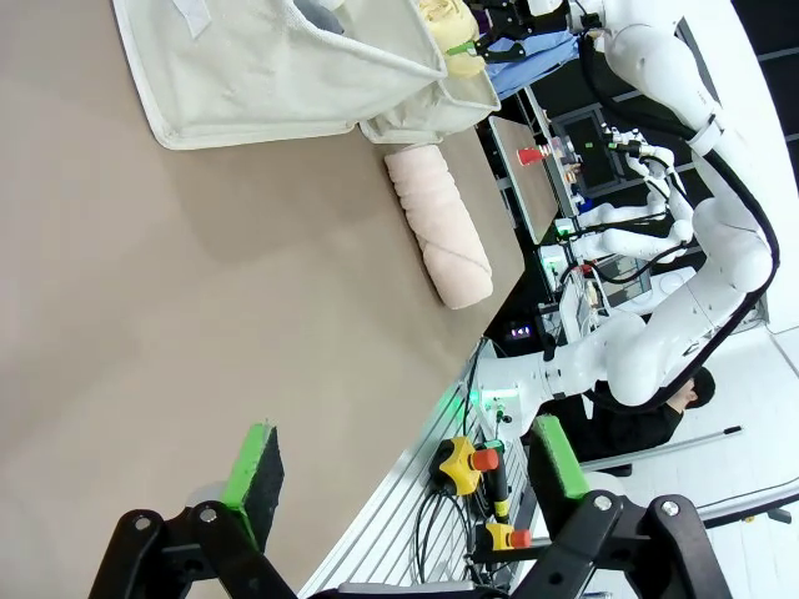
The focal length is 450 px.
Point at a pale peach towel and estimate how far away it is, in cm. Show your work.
Pixel: (437, 225)
Edges: (410, 148), (473, 304)
Size in pixels = √((473 − 410)² + (304 − 148)²) = 168 px
Actual size ≈ 21.1 cm
Distance from the camera = focal length × actual size ÷ size in pixels = 450 × 21.1 ÷ 168 = 56.5 cm
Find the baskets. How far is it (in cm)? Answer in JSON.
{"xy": [276, 75], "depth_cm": 25.1}
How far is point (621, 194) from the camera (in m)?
4.075
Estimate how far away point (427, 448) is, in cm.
75.7
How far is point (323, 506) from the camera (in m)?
0.321
